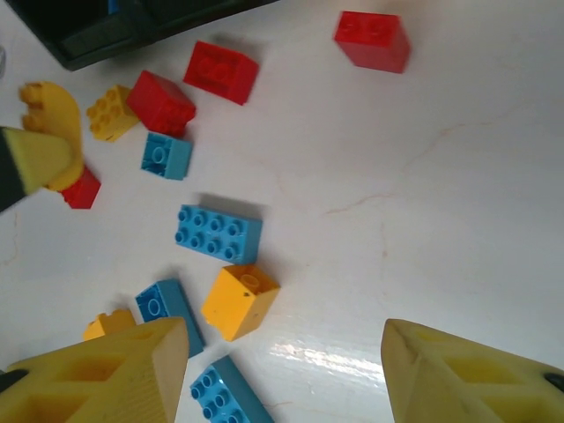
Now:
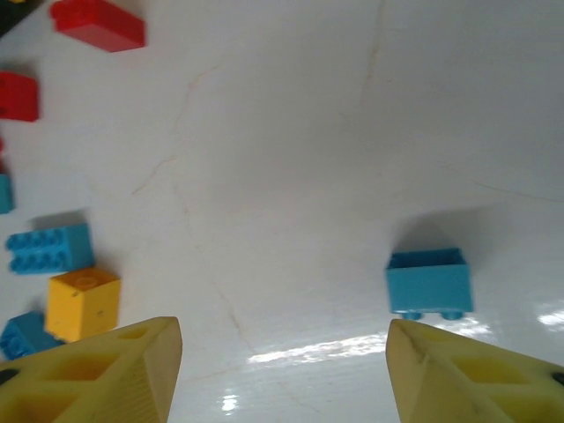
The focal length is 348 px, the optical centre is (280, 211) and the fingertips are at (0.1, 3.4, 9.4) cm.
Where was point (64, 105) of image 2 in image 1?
[279, 98]
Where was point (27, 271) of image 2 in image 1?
[194, 248]
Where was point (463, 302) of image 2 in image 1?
out of view
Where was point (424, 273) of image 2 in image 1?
out of view
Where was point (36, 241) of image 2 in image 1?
[213, 224]
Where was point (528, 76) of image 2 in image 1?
out of view
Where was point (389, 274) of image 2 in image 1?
out of view
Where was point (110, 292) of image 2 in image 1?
[269, 298]
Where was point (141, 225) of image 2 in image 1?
[324, 246]
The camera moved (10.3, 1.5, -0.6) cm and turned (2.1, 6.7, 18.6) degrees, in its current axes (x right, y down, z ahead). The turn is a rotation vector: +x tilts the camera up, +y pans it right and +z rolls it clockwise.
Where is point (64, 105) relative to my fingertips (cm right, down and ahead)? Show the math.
In image 1: (279, 98)
Lens distortion: small
With the camera's turn undone = (279, 98) rotated by (-2.1, -6.7, -18.6) degrees = (205, 123)
Disparity in x = 205 - 64 = 141 px
Pixels from centre = 205 - 280 = -75 px
Depth = (focal length · move right - pixels from centre · move ahead) / disparity = (348 · 10.3 - (-75) · (-0.6)) / 141 = (3584.4 - 45) / 141 = 3539.4 / 141 = 25.1 cm
Right of the camera ≈ -15.8 cm
Down from the camera ≈ -7.8 cm
Offset = (right, down, depth) - fingertips = (-15.8, -7.8, 25.1) - (0.1, 3.4, 9.4) = (-15.9, -11.2, 15.7) cm
If I closed now, would that point be between the fingertips? no
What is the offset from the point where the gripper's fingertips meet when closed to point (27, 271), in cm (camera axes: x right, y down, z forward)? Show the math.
In image 1: (194, 248)
Lens distortion: small
With the camera's turn undone = (194, 248) rotated by (-2.1, -6.7, -18.6) degrees = (169, 296)
Disparity in x = 169 - 27 = 142 px
Pixels from centre = 169 - 280 = -111 px
Depth = (focal length · move right - pixels from centre · move ahead) / disparity = (348 · 10.3 - (-111) · (-0.6)) / 142 = (3584.4 - 66.6) / 142 = 3517.8 / 142 = 24.8 cm
Right of the camera ≈ -18.3 cm
Down from the camera ≈ 4.4 cm
Offset = (right, down, depth) - fingertips = (-18.3, 4.4, 24.8) - (0.1, 3.4, 9.4) = (-18.4, 1.0, 15.4) cm
If I closed now, would that point be between the fingertips? no
